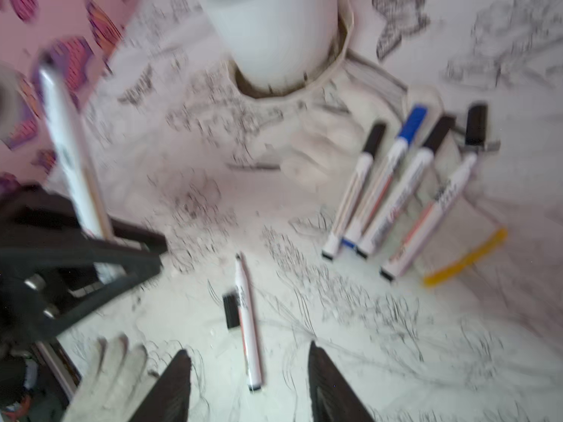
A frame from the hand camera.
Before approaching the black pen cap at [477, 123], how far must I move horizontally and vertically to be lined up? Report lengths in m. Count right and up as positive. (0.200, 0.060)
From the tips of the fingers, how far forward along the approach axis is the black pen cap at [477, 123]? Report lengths in m. 0.175
